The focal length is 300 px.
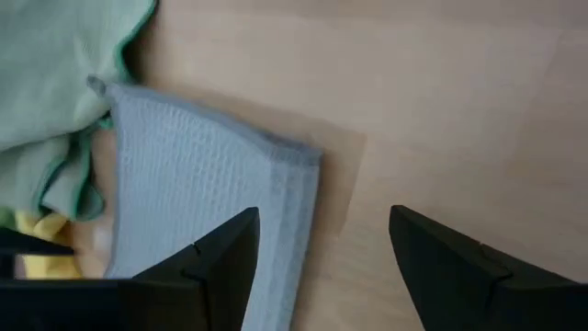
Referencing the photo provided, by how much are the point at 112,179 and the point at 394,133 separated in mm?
269

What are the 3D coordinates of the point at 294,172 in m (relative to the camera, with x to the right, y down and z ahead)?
(0.000, 0.002, 0.139)

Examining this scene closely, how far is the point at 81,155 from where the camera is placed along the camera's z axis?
0.29 metres

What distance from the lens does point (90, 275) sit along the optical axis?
1.063 ft

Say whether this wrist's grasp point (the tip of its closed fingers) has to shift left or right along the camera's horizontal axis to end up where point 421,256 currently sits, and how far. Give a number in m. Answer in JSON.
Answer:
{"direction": "right", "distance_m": 0.025}

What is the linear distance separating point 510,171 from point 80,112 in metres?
0.30

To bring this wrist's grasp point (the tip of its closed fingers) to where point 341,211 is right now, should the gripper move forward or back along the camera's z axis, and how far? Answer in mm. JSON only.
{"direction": "forward", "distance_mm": 30}

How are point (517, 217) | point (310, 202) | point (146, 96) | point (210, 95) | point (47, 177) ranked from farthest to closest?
1. point (47, 177)
2. point (146, 96)
3. point (210, 95)
4. point (310, 202)
5. point (517, 217)

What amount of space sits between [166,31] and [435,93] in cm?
19.5

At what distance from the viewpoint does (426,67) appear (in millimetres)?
114

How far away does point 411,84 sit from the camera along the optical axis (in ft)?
0.39

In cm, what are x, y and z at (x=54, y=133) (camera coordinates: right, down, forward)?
(-22.3, -3.1, 27.4)

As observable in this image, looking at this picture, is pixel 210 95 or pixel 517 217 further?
pixel 210 95

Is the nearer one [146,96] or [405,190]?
[405,190]

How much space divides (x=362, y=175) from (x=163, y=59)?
0.18 meters

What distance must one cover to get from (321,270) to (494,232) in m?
0.08

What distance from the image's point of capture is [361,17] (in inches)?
5.07

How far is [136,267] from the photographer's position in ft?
0.82

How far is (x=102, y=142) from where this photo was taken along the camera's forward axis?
28.7cm

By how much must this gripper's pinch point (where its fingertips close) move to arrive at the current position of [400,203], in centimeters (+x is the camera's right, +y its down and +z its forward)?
(3.3, -0.3, 1.4)

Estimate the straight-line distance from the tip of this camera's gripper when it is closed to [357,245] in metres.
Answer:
0.04

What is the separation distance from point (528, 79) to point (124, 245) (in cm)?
29.4

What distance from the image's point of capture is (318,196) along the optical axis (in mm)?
146

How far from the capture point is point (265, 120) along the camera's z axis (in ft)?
0.54

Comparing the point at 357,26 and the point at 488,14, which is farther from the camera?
the point at 357,26

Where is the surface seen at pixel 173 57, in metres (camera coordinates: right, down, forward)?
(-0.088, -0.079, 0.214)

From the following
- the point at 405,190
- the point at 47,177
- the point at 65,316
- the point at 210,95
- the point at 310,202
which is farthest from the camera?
the point at 47,177
